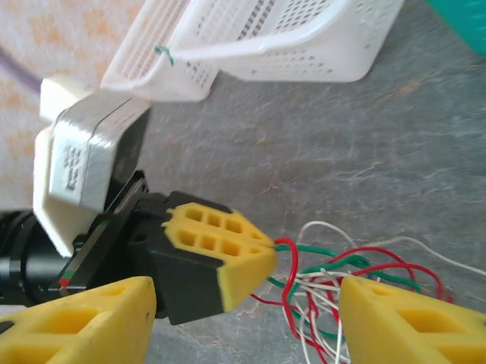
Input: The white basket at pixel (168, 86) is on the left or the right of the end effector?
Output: Left
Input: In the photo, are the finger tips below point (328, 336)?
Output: No
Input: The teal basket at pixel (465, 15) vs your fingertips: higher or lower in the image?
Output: Higher
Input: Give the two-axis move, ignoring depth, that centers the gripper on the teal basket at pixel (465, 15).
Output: Right by 133 mm; up by 84 mm
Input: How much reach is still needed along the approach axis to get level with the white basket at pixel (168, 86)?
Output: 374 mm
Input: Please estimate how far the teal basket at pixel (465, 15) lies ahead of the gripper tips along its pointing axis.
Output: 136 mm
